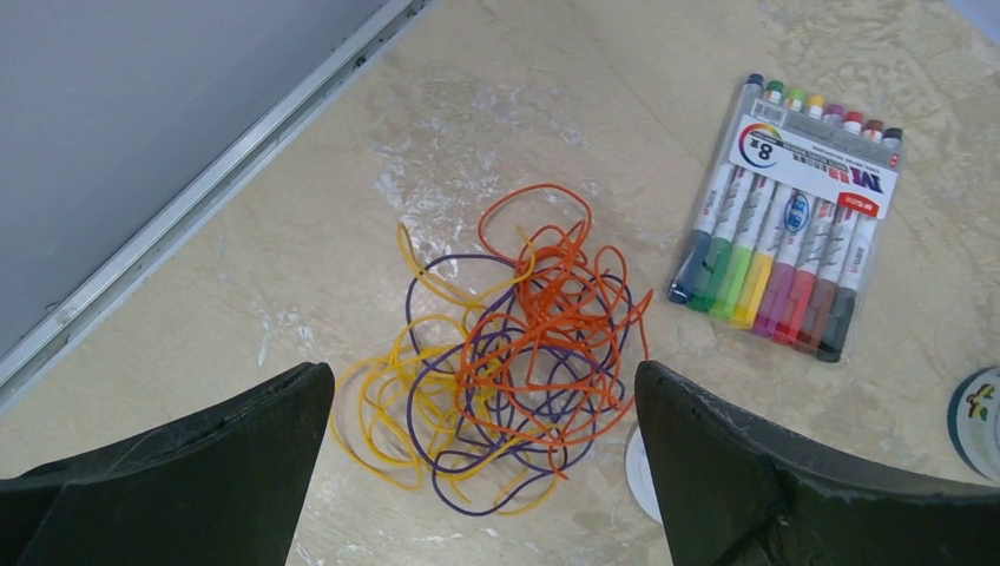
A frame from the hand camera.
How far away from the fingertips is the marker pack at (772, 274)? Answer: Measured from the fingertips, the marker pack at (772, 274) is 20.1 centimetres away.
